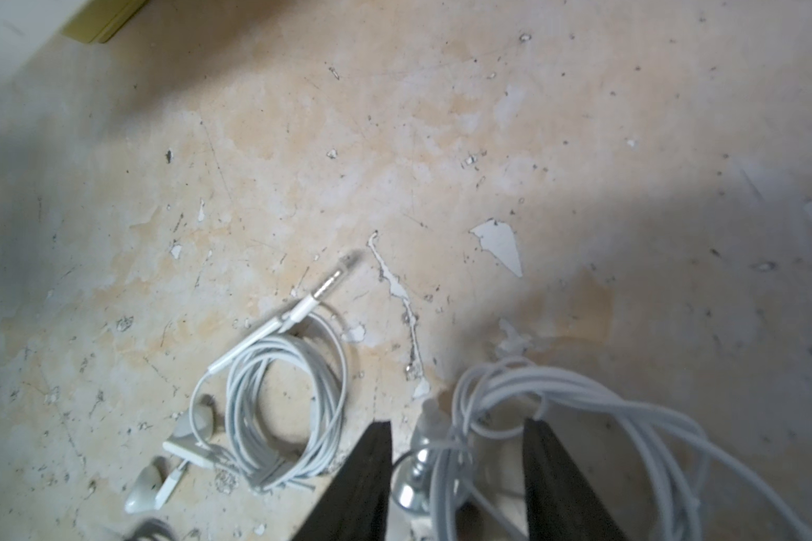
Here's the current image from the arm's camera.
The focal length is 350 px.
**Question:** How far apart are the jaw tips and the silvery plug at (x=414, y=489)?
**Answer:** Around 2.9cm to the silvery plug at (x=414, y=489).

